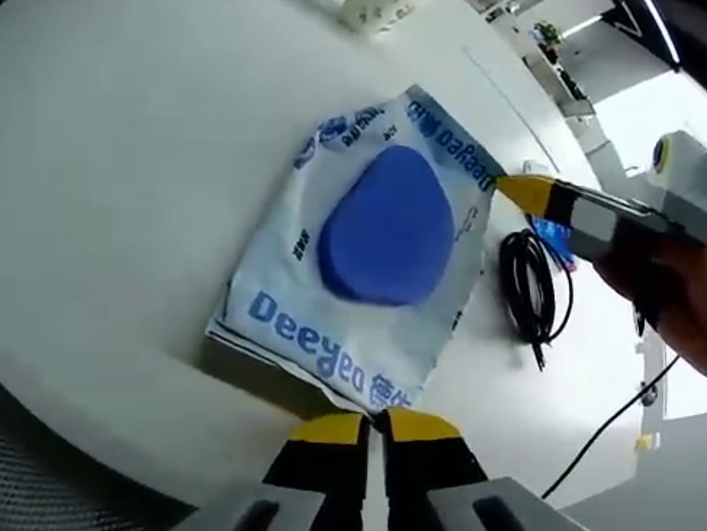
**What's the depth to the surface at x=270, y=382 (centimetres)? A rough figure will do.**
It's about 12 centimetres away.

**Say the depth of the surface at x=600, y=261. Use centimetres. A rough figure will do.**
16 centimetres or so.

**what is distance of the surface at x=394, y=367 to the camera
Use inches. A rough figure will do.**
About 6 inches.

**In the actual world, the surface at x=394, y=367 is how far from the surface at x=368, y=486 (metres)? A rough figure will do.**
Estimated: 0.06 metres.

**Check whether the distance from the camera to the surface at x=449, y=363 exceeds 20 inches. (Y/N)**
N

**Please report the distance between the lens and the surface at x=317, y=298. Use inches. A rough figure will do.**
It's roughly 5 inches from the lens.

